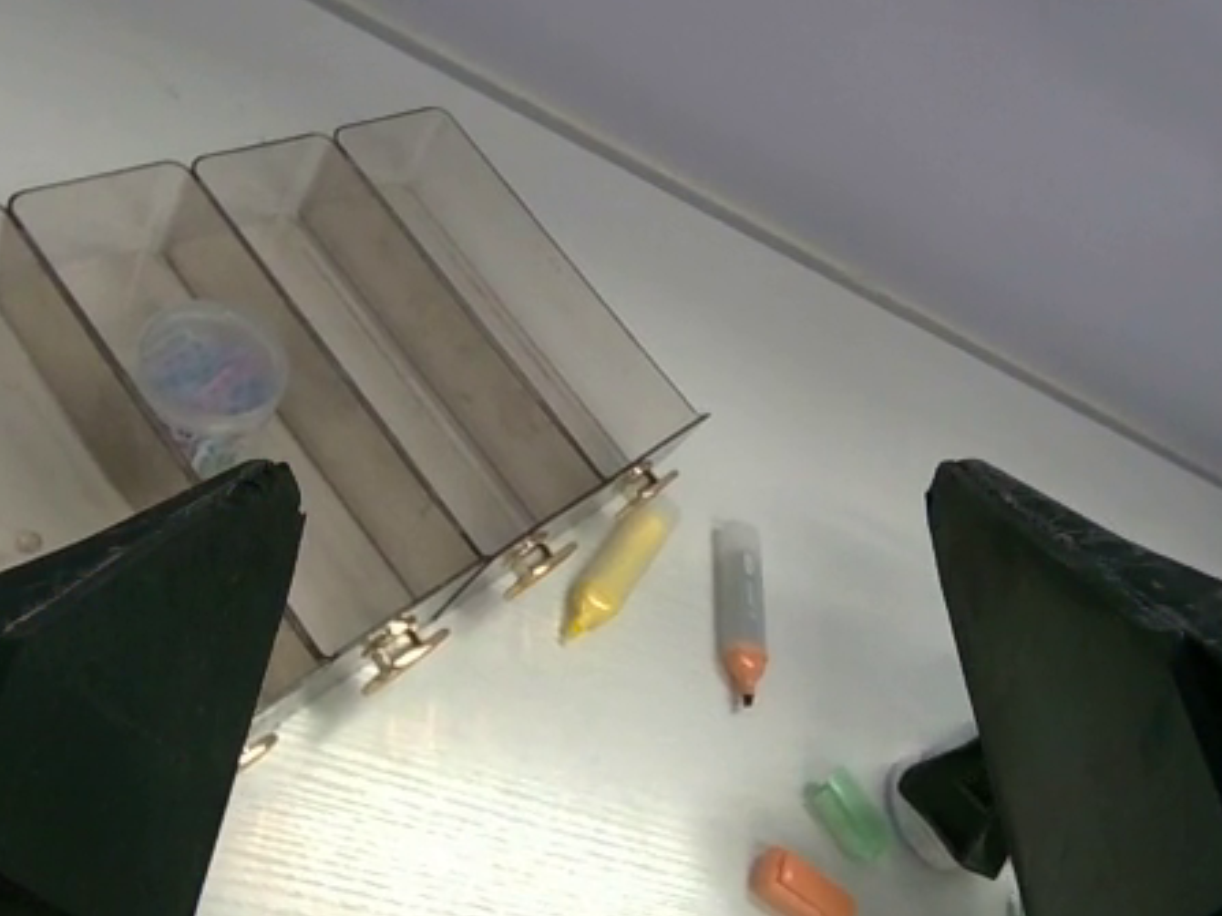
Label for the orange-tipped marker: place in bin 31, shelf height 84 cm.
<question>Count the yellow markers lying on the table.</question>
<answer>One yellow marker</answer>
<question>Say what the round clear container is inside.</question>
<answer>It is inside one of the compartments of the clear organizer.</answer>
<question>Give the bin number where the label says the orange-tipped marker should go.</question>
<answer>The orange-tipped marker should go in bin 31.</answer>
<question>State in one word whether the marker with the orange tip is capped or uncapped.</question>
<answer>Uncapped</answer>
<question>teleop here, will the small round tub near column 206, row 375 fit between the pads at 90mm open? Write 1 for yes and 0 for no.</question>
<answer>1</answer>
